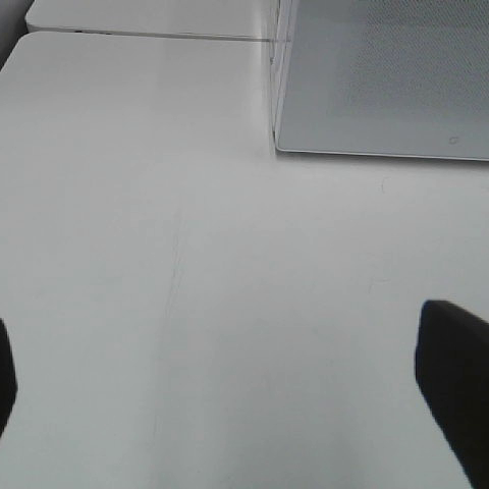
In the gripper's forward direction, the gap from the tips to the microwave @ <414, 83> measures 36.9 cm.
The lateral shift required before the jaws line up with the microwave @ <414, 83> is 18.2 cm to the right.
